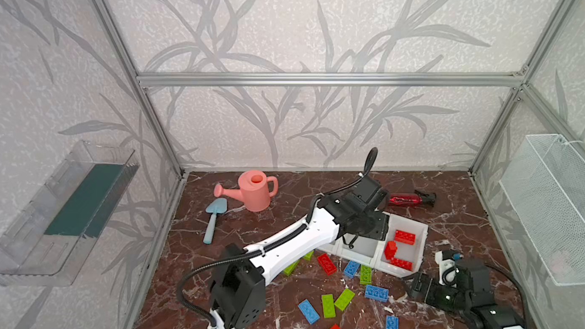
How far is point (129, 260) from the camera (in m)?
0.963
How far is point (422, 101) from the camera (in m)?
1.053
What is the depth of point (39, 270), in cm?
63.8
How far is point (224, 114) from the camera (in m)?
1.079
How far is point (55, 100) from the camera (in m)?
0.690
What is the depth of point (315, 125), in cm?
112.2
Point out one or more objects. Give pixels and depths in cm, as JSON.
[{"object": "blue lego", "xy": [371, 292], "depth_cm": 89.9}, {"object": "red lego near bins", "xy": [325, 261], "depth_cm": 95.7}, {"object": "blue lego", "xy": [392, 324], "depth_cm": 83.6}, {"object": "pink watering can", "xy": [252, 184], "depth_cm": 103.6}, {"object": "green lego centre upright", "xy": [328, 305], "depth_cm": 88.5}, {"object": "white wire basket", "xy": [580, 229], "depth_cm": 64.2}]
